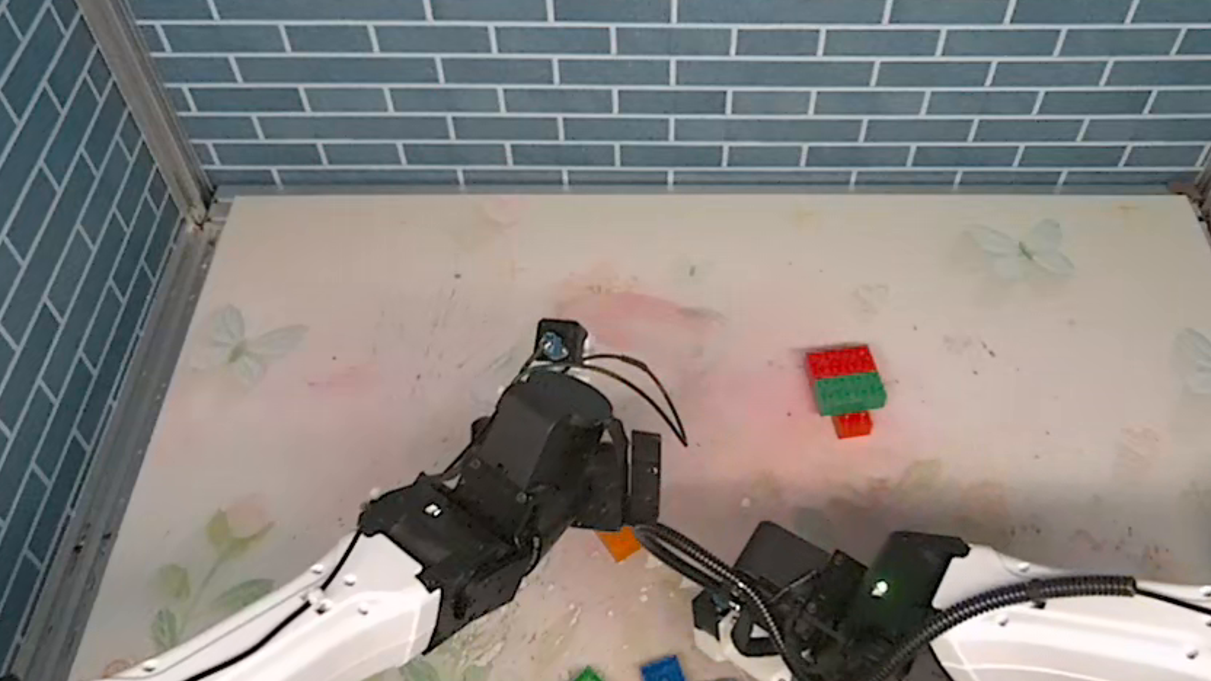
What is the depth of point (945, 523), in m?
0.975
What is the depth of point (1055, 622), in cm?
53.7
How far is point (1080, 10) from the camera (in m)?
1.083
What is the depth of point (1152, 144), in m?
1.234
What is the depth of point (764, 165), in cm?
125.1
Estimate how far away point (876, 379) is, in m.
1.031
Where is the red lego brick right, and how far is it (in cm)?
(844, 363), 103.9 cm
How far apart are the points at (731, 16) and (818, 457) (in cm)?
44.9
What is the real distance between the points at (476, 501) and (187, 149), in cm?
76.6
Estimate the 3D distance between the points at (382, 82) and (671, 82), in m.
0.311
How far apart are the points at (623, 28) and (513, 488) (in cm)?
60.8
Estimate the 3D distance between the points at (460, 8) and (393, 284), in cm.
30.2
